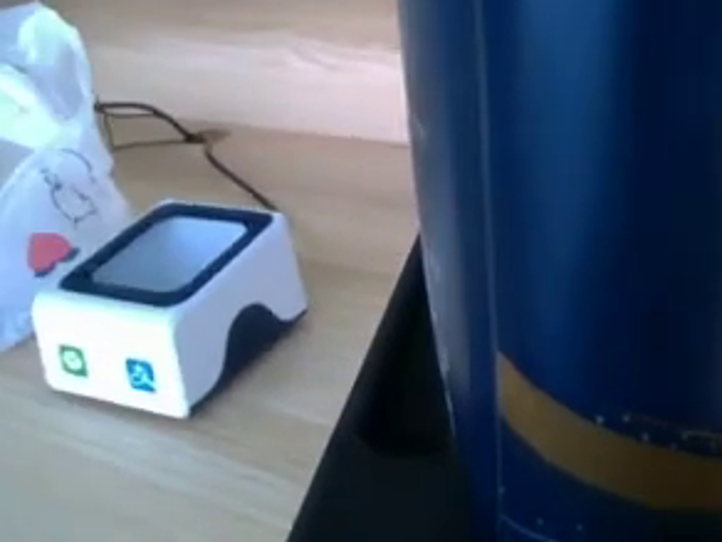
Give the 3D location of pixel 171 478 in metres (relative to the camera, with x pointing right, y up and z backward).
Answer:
(-0.083, -0.094, -0.389)

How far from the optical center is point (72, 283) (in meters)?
0.454

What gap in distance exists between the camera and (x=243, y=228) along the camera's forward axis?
46.9 centimetres

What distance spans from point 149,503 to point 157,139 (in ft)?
1.800

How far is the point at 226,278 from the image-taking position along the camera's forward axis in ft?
1.425

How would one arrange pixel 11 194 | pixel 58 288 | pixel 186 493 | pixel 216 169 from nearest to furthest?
pixel 186 493 → pixel 58 288 → pixel 11 194 → pixel 216 169

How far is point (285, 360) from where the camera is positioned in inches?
18.27

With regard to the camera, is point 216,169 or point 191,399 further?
point 216,169

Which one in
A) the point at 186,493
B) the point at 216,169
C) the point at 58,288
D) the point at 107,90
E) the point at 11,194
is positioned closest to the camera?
the point at 186,493

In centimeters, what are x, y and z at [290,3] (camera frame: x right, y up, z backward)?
(-6.3, 24.8, -76.3)

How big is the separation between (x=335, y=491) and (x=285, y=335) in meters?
0.413

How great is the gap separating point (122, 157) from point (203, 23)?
0.513 feet

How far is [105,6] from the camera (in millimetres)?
915

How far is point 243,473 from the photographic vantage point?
0.384m

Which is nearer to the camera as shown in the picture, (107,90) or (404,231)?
(404,231)

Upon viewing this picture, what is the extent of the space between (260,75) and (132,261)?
412 mm

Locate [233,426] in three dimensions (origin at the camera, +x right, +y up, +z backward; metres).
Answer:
(-0.060, -0.077, -0.416)

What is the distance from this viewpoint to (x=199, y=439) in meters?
0.412

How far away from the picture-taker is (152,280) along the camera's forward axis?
0.443 meters

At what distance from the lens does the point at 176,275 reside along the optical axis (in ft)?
1.446

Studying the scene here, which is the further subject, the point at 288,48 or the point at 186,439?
the point at 288,48

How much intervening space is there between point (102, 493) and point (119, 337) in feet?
0.246

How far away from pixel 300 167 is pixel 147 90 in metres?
0.294
